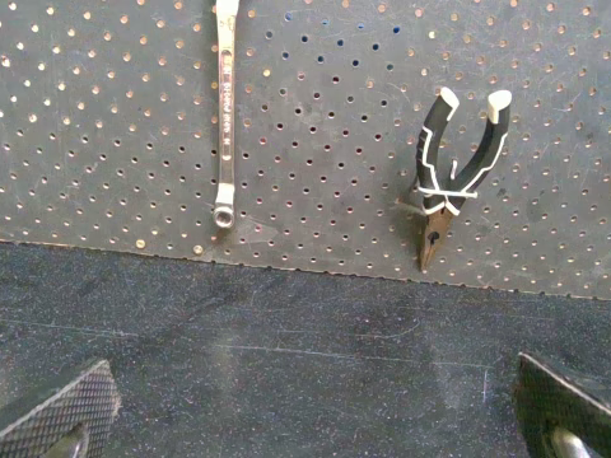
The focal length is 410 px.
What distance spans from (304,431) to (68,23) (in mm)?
320

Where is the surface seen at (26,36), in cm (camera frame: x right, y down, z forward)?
(-20.2, -14.0, 29.6)

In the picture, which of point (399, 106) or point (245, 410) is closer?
point (245, 410)

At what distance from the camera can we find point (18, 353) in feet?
0.893

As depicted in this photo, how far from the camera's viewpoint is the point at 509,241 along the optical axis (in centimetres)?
36.4

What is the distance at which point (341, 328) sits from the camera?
0.323 metres

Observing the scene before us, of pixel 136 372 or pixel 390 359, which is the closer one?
pixel 136 372

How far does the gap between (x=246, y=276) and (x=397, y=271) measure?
13.8 cm

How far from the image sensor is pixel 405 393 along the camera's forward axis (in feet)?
0.905

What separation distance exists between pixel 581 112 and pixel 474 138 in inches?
3.19

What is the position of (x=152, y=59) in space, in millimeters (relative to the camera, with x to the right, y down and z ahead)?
(-113, -125, 302)

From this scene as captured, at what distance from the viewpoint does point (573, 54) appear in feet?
0.974

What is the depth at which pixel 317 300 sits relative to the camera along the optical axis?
1.139ft

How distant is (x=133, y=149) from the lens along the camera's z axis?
333 mm

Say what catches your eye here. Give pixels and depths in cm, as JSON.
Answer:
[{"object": "wrench", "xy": [224, 115], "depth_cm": 31.1}]

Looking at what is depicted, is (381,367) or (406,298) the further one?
(406,298)

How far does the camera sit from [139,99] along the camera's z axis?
1.035 ft

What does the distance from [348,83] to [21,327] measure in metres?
0.296
